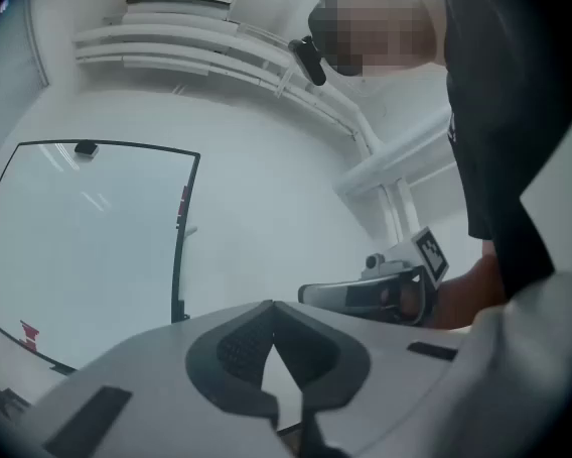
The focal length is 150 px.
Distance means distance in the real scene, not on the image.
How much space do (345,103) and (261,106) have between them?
35.34 inches

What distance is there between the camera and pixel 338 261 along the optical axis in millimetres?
1260

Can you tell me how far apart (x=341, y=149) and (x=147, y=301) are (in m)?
2.334

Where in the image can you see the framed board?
(82, 251)

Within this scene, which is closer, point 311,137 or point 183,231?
point 183,231

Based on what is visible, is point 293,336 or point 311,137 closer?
point 293,336

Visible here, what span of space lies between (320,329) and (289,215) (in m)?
1.073

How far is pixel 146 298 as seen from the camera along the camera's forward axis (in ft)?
1.123

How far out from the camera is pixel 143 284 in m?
0.348

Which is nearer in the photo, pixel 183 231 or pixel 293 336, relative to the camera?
pixel 293 336

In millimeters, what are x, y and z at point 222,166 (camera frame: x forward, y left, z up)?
(955, 441, 434)

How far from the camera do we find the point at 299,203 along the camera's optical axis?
121.0 cm

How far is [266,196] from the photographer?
1070mm

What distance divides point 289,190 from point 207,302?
966 millimetres

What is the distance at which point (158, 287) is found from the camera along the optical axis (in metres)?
0.372

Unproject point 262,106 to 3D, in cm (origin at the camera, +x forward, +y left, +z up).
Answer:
(136.2, 23.4, 132.9)

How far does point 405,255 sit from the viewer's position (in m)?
0.156

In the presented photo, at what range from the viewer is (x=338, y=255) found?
1.277 meters
